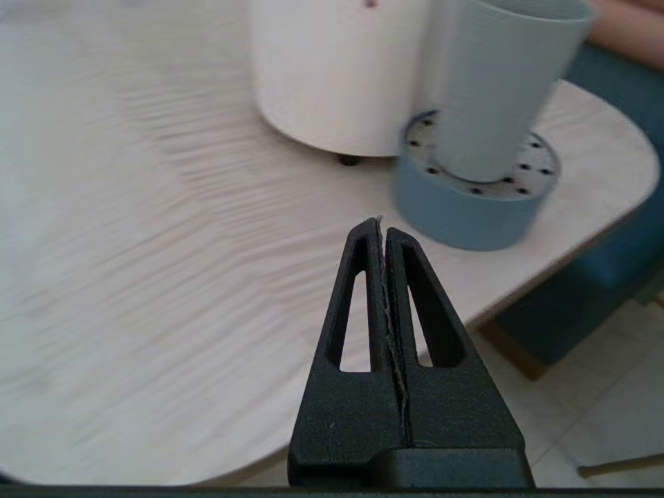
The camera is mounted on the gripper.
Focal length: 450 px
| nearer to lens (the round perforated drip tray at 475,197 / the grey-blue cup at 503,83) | grey-blue cup |
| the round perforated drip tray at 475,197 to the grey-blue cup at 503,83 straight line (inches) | 2.9 |
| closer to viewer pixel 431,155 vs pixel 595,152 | pixel 431,155 |
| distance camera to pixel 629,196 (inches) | 15.6 |
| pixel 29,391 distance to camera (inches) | 9.3 |
